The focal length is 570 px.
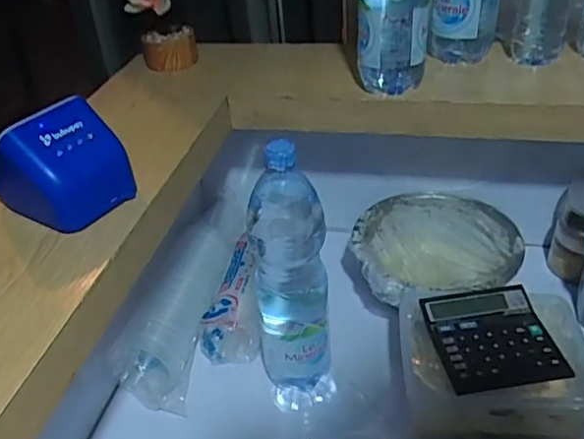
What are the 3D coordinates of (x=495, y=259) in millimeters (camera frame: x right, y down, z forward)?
(273, 54, 774)

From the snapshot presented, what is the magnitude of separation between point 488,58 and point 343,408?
0.493m

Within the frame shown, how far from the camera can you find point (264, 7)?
0.881 metres

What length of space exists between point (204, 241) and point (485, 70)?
0.449 metres

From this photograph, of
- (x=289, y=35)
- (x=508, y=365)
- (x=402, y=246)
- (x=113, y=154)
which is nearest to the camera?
(x=113, y=154)

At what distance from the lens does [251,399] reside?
72.7cm

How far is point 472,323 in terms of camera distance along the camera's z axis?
0.657m

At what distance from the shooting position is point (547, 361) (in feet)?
2.020

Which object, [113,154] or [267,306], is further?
[267,306]

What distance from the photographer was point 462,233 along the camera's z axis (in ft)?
2.736

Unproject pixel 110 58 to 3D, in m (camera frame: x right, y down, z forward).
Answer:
(-0.320, -0.283, 1.000)

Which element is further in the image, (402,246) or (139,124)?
(402,246)

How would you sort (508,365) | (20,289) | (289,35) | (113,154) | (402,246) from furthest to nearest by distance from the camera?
1. (289,35)
2. (402,246)
3. (508,365)
4. (113,154)
5. (20,289)

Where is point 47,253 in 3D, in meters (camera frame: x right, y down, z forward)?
(-0.223, 0.031, 0.514)

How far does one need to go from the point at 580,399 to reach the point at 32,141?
59.1cm

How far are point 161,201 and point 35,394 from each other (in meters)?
0.233

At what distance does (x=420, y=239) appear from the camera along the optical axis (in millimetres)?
842

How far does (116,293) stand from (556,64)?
0.634 meters

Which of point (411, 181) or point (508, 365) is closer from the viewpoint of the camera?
point (508, 365)

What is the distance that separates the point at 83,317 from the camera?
45.4 cm

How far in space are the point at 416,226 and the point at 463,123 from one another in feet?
0.655

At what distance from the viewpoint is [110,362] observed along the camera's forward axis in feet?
2.301

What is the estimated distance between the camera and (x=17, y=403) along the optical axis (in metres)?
0.385
